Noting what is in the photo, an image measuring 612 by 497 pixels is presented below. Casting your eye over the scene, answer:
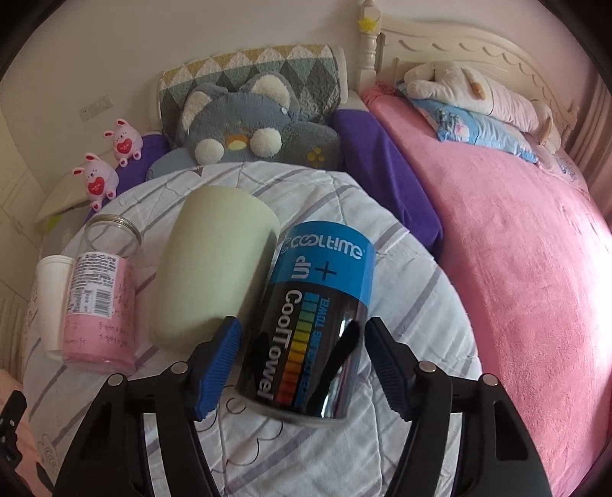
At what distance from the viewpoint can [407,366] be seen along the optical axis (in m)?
0.073

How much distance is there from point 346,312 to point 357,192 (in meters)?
0.169

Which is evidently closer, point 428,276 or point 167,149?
point 428,276

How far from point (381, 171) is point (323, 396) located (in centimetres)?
50.0

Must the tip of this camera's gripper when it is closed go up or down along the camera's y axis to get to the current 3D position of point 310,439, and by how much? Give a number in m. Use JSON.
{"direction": "down", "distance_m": 0.082}

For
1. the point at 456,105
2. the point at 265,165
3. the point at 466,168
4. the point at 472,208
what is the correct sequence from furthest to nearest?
the point at 456,105 > the point at 466,168 > the point at 472,208 > the point at 265,165

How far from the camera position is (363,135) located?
57.3 centimetres

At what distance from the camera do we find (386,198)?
446mm

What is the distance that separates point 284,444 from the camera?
0.124 meters

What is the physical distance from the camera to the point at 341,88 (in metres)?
0.663

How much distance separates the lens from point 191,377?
0.069 metres

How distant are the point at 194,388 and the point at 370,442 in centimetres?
12.9

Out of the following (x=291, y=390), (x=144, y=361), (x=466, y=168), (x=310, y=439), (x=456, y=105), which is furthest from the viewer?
(x=456, y=105)

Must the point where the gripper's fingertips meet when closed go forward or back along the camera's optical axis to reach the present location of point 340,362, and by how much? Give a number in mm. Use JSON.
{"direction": "back", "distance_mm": 27}

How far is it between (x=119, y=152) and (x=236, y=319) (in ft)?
2.696

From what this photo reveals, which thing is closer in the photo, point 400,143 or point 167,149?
point 400,143

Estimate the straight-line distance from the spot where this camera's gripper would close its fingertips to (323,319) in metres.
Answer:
0.025

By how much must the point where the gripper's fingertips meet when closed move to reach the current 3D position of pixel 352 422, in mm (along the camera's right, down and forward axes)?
(33, 72, 2)

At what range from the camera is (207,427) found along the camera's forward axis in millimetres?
130

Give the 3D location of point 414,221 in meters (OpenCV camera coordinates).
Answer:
(0.222, -0.080, 0.420)

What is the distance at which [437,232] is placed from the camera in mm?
423

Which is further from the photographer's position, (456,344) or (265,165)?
(265,165)

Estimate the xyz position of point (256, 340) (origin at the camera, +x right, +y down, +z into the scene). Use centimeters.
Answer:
(-2.2, 3.9, 11.3)

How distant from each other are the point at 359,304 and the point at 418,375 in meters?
0.054

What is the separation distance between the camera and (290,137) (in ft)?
2.072

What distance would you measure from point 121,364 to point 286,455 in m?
0.135

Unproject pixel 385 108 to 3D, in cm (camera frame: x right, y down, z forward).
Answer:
(31.2, -56.9, 69.8)
